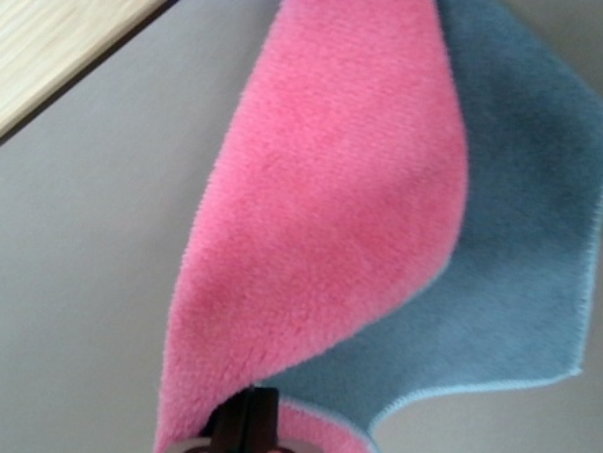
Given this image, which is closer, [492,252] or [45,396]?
[492,252]

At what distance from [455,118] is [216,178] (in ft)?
0.285

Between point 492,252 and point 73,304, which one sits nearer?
point 492,252

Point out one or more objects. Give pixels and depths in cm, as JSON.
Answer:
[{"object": "cloth", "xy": [327, 201], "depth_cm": 16.4}]

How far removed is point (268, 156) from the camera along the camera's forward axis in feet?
0.533

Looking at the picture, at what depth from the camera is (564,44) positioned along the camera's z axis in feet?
0.631

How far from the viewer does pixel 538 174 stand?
20.5cm

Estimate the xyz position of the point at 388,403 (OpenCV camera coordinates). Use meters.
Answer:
(0.038, 0.077, 0.228)

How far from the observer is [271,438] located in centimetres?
12.9

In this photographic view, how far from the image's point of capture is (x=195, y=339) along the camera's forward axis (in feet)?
0.473

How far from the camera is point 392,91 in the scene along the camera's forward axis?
171 mm

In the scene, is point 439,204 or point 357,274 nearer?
point 357,274

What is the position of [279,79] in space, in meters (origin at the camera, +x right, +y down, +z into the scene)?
(-0.007, -0.046, 0.166)

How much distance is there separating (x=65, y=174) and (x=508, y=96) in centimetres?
17.7

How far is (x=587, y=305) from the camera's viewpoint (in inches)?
9.16

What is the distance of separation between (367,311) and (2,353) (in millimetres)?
192

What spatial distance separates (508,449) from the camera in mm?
275
